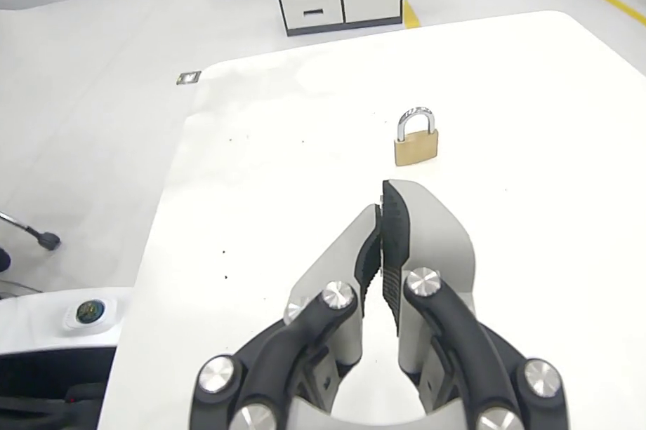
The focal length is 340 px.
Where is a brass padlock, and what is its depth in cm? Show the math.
Position in the image: (417, 146)
Opposite edges: (397, 136), (437, 136)
Span in pixels = 437 − 397 = 40 px
True span ≈ 4.0 cm
Depth = focal length × true span ÷ span in pixels = 340 × 4.0 ÷ 40 = 34.0 cm
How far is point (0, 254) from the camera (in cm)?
105.6
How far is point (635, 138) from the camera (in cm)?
32.8
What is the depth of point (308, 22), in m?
2.015
